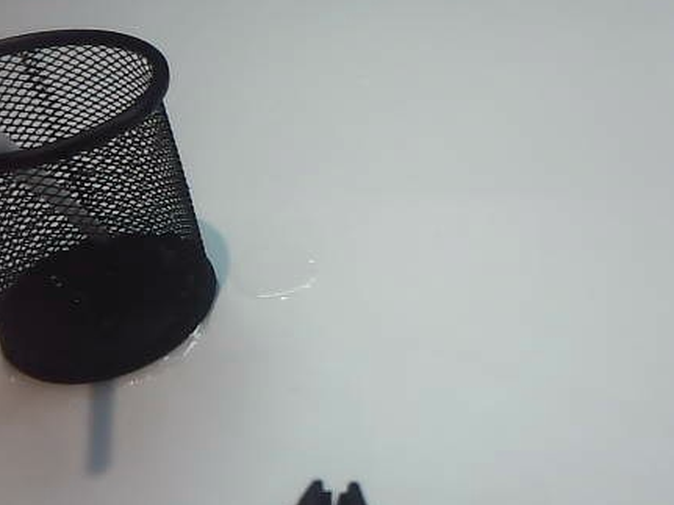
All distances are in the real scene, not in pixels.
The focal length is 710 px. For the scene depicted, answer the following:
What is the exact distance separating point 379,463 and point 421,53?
0.981ft

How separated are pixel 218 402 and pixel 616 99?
0.278 metres

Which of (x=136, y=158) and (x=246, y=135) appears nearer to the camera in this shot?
(x=136, y=158)

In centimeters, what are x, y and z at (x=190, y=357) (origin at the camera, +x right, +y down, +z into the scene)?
(-5.5, 3.9, 27.6)

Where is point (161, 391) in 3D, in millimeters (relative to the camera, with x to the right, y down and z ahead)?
(-63, 50, 265)

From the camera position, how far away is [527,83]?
0.412 meters

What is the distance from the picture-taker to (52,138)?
28.3cm

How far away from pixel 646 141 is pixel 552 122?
0.050 m

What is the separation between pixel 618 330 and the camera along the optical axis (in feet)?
0.862

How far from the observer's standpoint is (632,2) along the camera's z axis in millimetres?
488

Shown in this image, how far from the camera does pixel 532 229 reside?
12.28 inches

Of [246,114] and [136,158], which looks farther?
[246,114]

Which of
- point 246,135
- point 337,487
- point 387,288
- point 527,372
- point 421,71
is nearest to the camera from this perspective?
point 337,487

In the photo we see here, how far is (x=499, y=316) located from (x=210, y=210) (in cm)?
14.9

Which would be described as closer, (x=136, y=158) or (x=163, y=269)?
(x=136, y=158)

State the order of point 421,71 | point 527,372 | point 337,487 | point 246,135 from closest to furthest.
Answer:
point 337,487
point 527,372
point 246,135
point 421,71

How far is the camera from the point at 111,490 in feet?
0.779

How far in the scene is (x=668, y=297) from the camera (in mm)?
272

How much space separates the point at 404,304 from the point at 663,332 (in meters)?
0.100

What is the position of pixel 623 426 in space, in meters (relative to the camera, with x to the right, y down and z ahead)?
(0.095, 0.058, 0.232)

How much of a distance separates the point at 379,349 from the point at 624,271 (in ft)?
0.356

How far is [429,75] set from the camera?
431 mm

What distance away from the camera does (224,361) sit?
0.895ft
